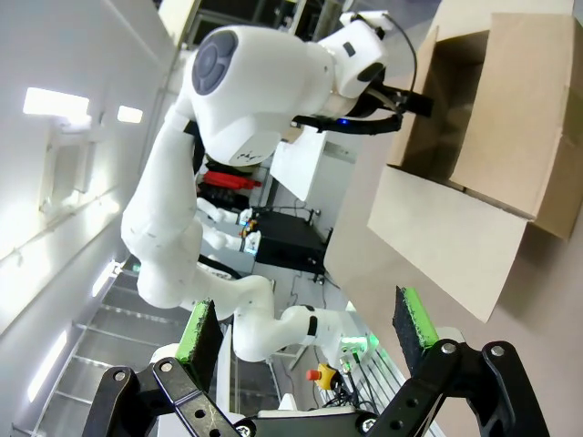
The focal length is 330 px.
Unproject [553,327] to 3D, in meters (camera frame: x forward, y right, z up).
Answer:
(0.304, 0.318, -0.125)

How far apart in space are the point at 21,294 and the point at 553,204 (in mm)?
3003

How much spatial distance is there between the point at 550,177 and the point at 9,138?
8.268 feet

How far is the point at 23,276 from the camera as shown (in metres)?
1.99

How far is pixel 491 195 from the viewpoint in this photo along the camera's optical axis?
0.34 metres

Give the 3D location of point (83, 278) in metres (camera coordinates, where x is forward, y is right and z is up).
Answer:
(3.345, -2.438, -0.628)

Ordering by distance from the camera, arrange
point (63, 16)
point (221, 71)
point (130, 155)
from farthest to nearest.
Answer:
point (130, 155) > point (63, 16) > point (221, 71)

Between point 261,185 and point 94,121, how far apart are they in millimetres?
3245

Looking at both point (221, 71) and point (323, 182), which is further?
point (323, 182)

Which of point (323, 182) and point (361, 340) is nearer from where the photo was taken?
point (361, 340)

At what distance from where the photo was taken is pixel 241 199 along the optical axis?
18.860 ft

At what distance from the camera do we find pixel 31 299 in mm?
2140

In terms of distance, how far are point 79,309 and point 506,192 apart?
164.60 inches

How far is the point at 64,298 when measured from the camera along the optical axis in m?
2.86

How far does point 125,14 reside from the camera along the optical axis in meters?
2.69

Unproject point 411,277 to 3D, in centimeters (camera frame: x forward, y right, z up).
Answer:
(61.8, 23.2, -10.3)

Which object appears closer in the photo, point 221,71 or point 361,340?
point 221,71

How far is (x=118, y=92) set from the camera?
3.27 m

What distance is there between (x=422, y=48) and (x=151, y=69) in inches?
182.21

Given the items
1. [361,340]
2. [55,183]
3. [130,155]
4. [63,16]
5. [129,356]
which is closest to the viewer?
[361,340]

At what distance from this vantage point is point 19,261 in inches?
75.77

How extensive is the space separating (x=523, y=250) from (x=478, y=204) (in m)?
0.11

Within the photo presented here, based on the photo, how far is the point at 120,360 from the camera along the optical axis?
3.23 metres
